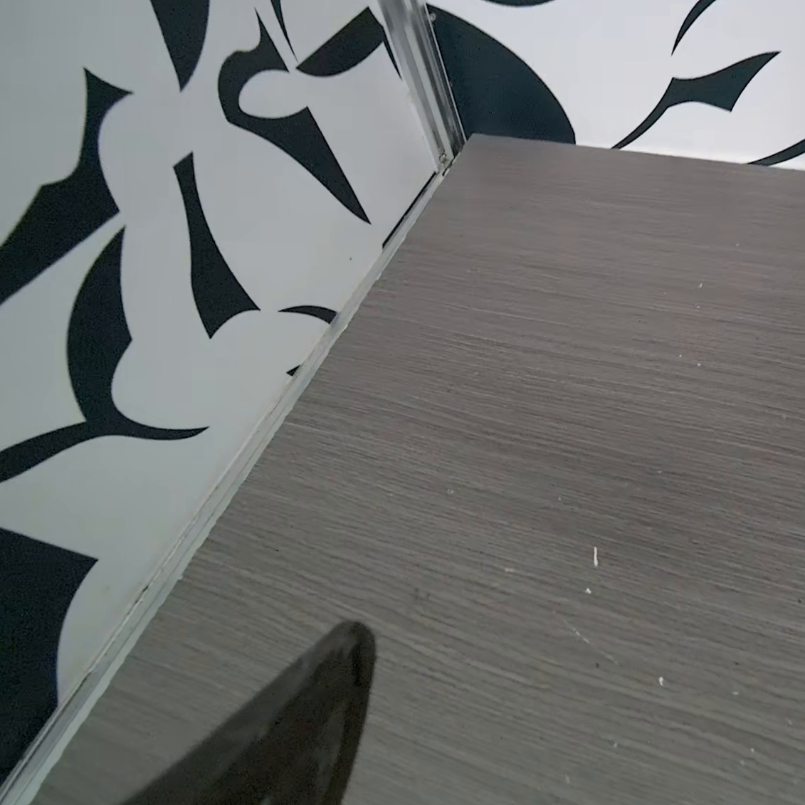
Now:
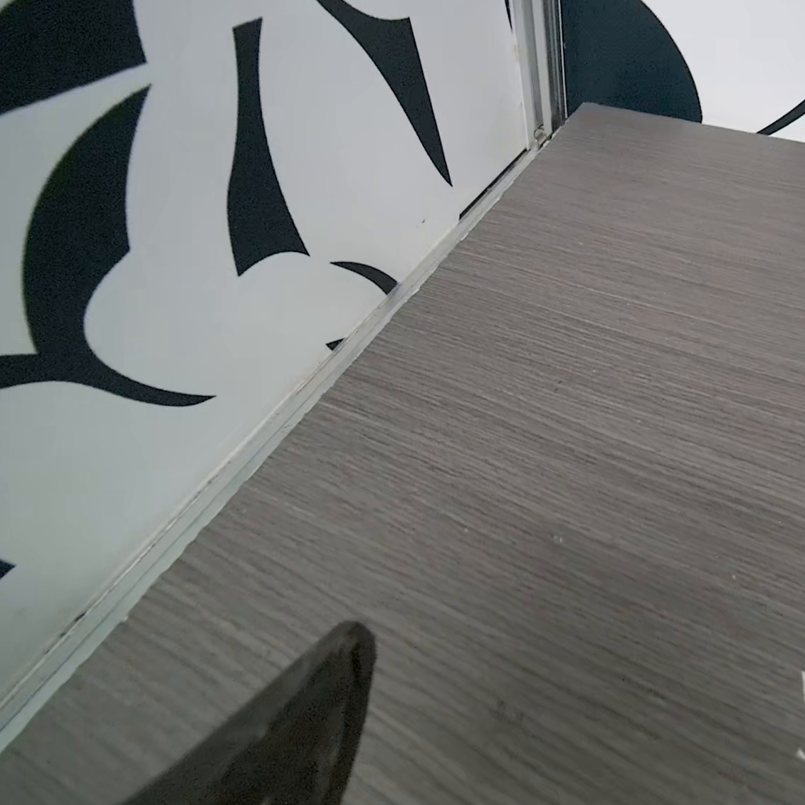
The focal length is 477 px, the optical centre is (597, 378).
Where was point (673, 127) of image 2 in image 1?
[545, 151]
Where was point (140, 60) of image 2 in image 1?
[115, 211]
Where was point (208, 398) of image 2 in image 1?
[203, 429]
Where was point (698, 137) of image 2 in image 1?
[564, 159]
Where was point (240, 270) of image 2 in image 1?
[210, 333]
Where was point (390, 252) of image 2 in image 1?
[326, 289]
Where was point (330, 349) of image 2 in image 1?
[290, 375]
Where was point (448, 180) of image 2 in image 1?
[367, 221]
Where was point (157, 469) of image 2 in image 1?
[177, 484]
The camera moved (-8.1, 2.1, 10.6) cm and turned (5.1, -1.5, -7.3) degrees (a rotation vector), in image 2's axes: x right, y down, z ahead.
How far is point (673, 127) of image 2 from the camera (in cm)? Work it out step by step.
Match in image 1: (545, 151)
Lens distortion: small, but non-square pixels can throw off triangulation
Depth ≈ 41.1 cm
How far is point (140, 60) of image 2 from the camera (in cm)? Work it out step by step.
Match in image 1: (115, 211)
Lens distortion: small, but non-square pixels can throw off triangulation
Depth ≈ 20.1 cm
